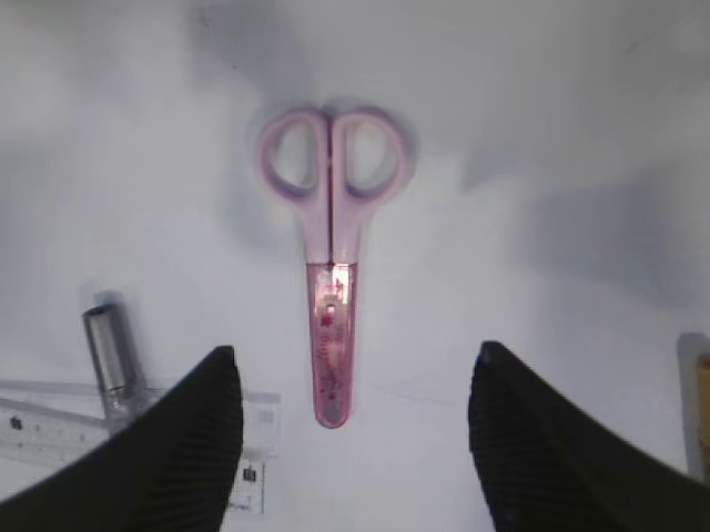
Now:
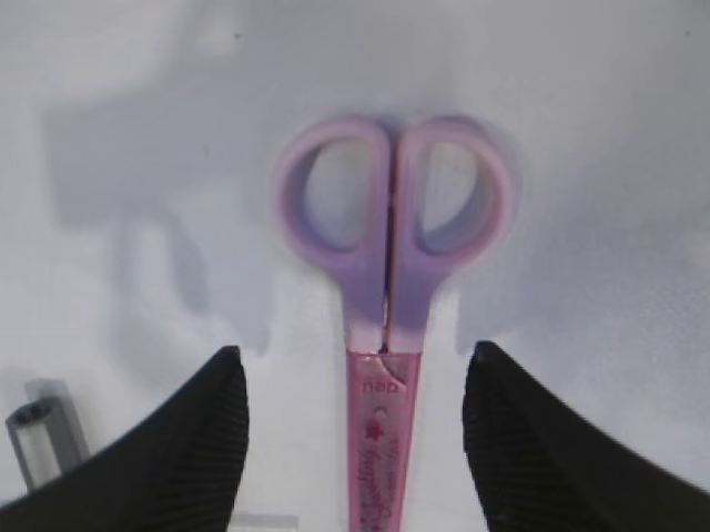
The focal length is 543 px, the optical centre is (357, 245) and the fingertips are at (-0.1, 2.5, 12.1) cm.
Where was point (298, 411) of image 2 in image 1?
[276, 311]
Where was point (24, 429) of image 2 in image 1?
[94, 319]
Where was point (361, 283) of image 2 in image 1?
[313, 218]
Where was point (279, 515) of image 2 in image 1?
[268, 393]
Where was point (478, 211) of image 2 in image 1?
[387, 167]
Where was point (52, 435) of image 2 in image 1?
[112, 325]
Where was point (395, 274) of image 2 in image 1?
[335, 210]
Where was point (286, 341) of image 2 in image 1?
[262, 256]
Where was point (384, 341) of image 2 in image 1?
[330, 256]
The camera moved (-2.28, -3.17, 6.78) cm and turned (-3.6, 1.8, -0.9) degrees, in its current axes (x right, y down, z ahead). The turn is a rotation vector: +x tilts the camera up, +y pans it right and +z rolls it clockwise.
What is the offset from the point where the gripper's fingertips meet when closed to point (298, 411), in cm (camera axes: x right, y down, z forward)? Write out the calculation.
Match in image 1: (276, 311)
Lens distortion: small
Without the rotation = (276, 311) rotated by (3.6, -1.8, 0.9) degrees = (258, 275)
Shift in y = 275 − 411 = -136 px
Pixels from centre = 275 − 245 = 30 px
Depth = (focal length × move down − pixels from centre × move ahead) ÷ shift = (543 × (-3.17) − 30 × 6.78) ÷ (-136) = (-1721.31 − 203.4) ÷ (-136) = -1924.71 ÷ (-136) = 14.2 cm
Right of the camera = (x − centre x) × depth ÷ focal length = (298 − 357) × 14.2 ÷ 543 = -1.5 cm
Down from the camera = (y − centre y) × depth ÷ focal length = (411 − 245) × 14.2 ÷ 543 = 4.3 cm
From the fingertips = (right, down, depth) − fingertips = (-1.5, 4.3, 14.2) − (-0.1, 2.5, 12.1) = (-1.4, 1.8, 2.1) cm
Between the fingers? no
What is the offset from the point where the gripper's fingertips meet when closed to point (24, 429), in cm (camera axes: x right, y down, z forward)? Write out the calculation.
Match in image 1: (94, 319)
Lens distortion: small
Without the rotation = (94, 319) rotated by (3.6, -1.8, 0.9) degrees = (73, 281)
Shift in y = 281 − 429 = -148 px
Pixels from centre = 281 − 245 = 36 px
Depth = (focal length × move down − pixels from centre × move ahead) ÷ shift = (543 × (-3.17) − 36 × 6.78) ÷ (-148) = (-1721.31 − 244.08) ÷ (-148) = -1965.39 ÷ (-148) = 13.3 cm
Right of the camera = (x − centre x) × depth ÷ focal length = (24 − 357) × 13.3 ÷ 543 = -8.2 cm
Down from the camera = (y − centre y) × depth ÷ focal length = (429 − 245) × 13.3 ÷ 543 = 4.5 cm
From the fingertips = (right, down, depth) − fingertips = (-8.2, 4.5, 13.3) − (-0.1, 2.5, 12.1) = (-8.1, 2.0, 1.2) cm
Between the fingers? no
